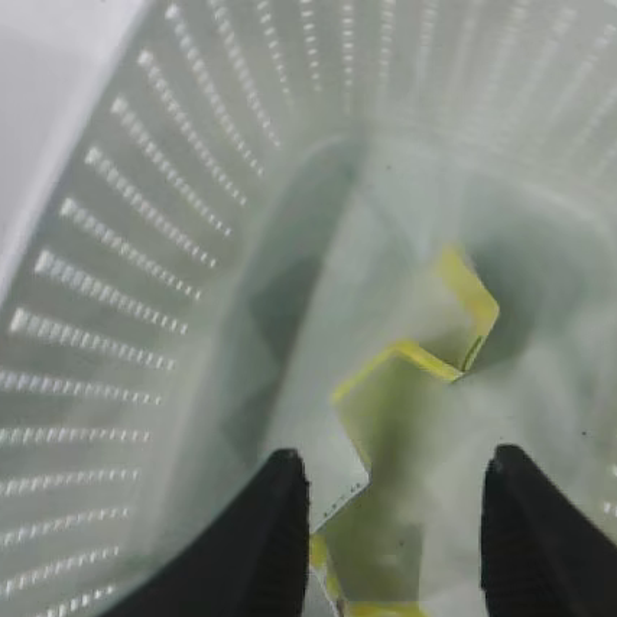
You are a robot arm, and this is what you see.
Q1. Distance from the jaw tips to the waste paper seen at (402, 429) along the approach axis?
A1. roughly 0.082 metres

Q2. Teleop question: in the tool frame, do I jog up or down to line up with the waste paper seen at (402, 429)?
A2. down

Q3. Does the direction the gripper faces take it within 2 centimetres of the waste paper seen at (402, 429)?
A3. no

